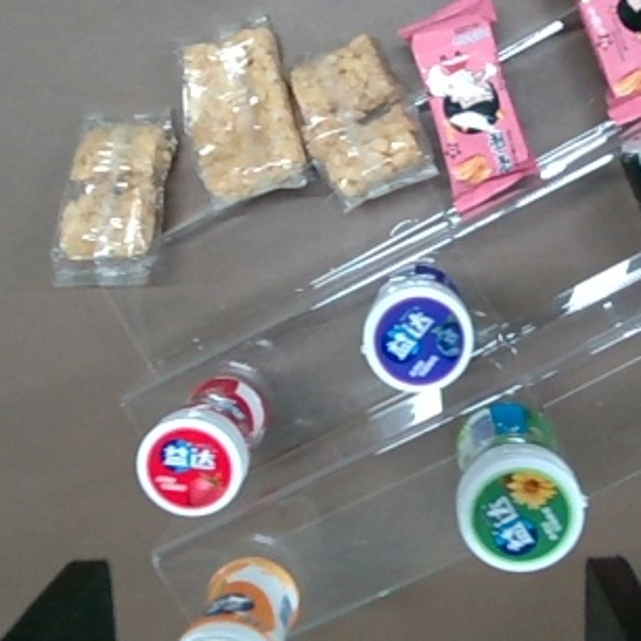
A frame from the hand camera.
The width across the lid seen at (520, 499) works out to 5.4 centimetres.
